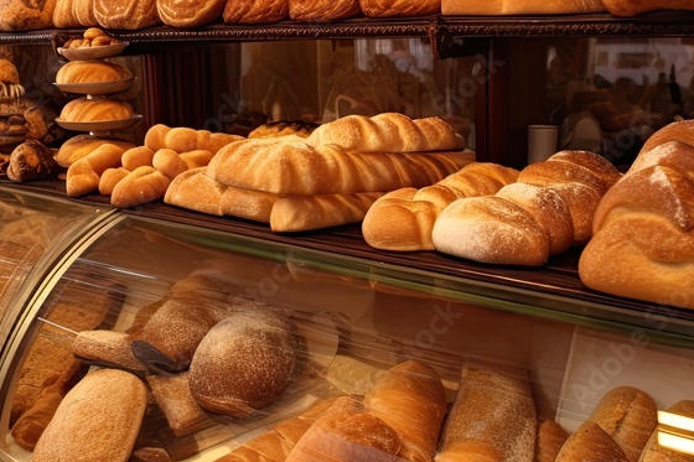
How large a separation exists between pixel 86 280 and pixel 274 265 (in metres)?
0.47

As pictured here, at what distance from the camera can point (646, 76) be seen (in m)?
2.01

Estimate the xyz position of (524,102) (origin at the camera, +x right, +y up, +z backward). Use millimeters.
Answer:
(440, 322, -1986)

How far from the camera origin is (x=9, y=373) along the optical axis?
1.82 metres

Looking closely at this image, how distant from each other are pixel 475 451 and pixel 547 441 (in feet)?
0.41

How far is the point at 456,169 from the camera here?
178 centimetres

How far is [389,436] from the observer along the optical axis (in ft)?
4.71

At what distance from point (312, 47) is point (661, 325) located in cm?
163

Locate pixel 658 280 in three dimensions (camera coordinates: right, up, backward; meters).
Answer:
(0.45, -0.07, -1.19)

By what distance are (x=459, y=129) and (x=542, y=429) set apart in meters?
1.04

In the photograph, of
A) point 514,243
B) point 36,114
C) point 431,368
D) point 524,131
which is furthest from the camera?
point 36,114

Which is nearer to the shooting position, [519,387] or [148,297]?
[519,387]

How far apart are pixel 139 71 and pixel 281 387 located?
1.74 meters

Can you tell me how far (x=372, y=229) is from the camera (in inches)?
58.4

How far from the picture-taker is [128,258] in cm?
186

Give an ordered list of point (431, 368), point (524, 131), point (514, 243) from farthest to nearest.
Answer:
point (524, 131) → point (431, 368) → point (514, 243)

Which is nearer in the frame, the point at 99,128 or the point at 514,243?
the point at 514,243

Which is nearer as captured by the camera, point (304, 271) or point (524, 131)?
point (304, 271)

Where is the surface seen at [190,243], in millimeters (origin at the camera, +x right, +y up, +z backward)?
(-360, -28, -1805)

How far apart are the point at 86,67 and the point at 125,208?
1.63ft

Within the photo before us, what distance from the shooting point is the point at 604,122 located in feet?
6.68

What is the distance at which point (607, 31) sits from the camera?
144cm

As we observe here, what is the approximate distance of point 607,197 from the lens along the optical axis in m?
1.27
